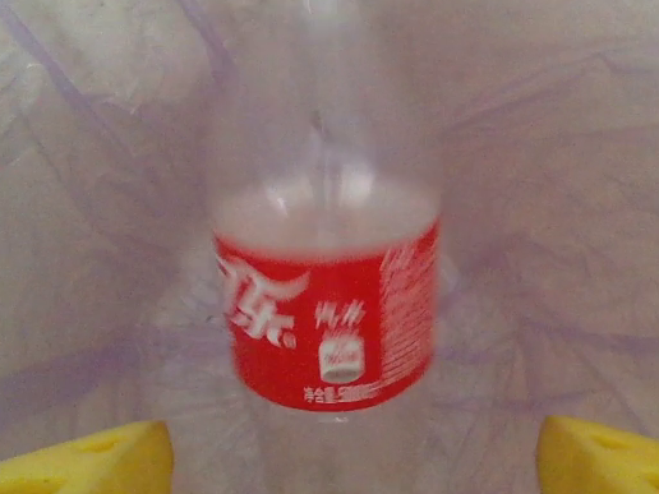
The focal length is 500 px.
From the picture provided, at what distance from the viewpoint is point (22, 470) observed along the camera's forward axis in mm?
73

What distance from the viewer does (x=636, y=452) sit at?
0.072 m

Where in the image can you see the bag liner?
(594, 144)

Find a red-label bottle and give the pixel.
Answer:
(326, 323)

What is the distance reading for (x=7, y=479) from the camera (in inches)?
2.82

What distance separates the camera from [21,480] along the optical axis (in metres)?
0.072

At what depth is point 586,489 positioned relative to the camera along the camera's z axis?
72 millimetres

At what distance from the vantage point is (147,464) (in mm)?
86
